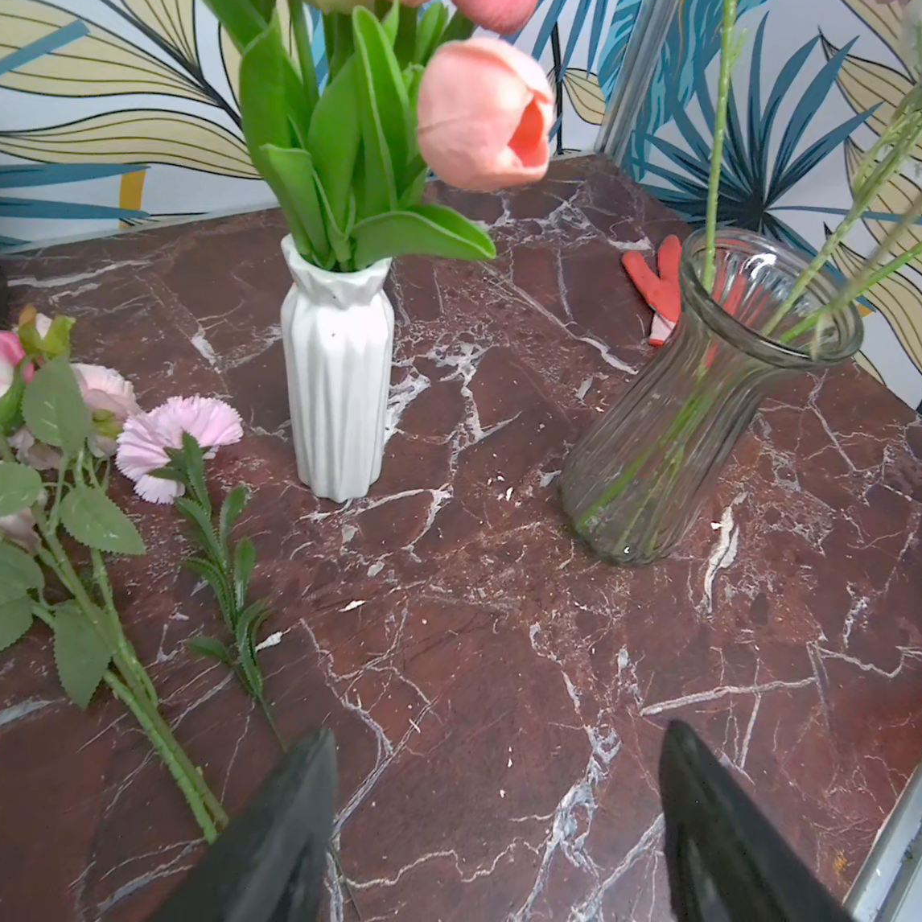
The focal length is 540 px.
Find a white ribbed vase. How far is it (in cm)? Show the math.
Location: (337, 393)
Edges: (286, 368), (391, 368)
Size in the image = 391 - 286 = 105 px
Actual size ≈ 5.8 cm
Depth = focal length * actual size / size in the image = 540 * 5.8 / 105 = 29.8 cm
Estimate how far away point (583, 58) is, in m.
0.76
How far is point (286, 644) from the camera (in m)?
0.33
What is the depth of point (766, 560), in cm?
45.1
